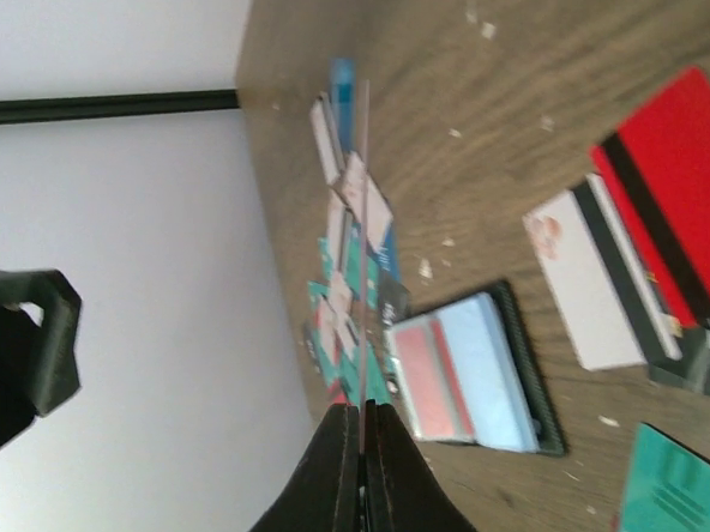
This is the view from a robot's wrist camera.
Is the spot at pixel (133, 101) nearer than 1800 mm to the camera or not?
yes
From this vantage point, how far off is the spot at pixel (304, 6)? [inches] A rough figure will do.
19
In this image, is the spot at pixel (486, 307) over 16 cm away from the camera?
yes
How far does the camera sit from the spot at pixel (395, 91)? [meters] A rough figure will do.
0.36
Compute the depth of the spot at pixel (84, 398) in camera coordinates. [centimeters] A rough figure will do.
75
